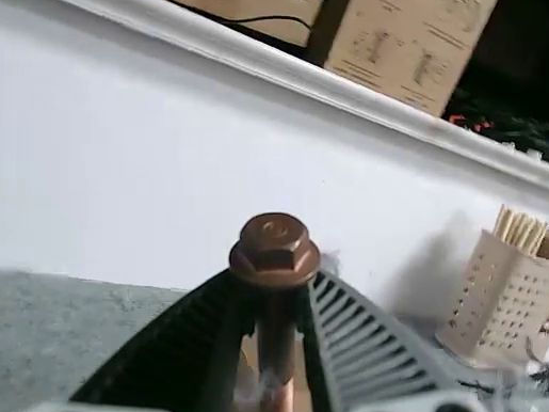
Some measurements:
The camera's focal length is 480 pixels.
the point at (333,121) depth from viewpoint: 53 centimetres
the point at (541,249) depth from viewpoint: 60 centimetres
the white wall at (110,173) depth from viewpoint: 45 centimetres
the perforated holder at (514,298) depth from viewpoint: 57 centimetres
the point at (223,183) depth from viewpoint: 50 centimetres
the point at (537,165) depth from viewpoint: 63 centimetres
